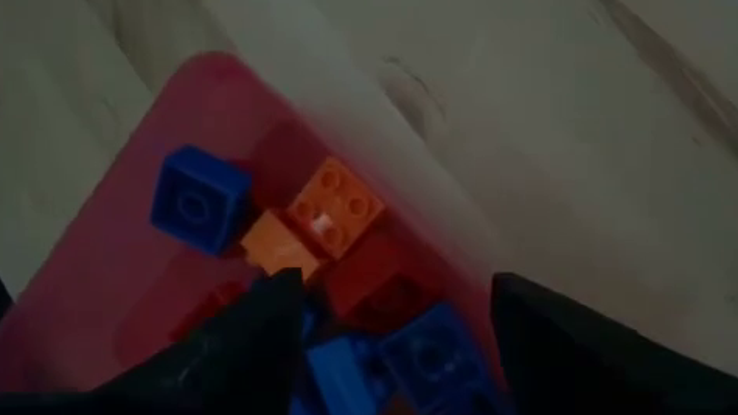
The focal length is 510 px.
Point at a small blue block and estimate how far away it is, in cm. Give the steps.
Location: (201, 193)
Edges: (159, 178), (239, 219)
Size in the image = sqrt((239 - 159)**2 + (219 - 178)**2) = 90 px
Physical size ~ 3.6 cm
Depth = focal length * physical size / size in the image = 510 * 3.6 / 90 = 20.4 cm
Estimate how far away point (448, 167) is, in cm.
21.4
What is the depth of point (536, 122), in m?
0.203
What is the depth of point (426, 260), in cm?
21.6
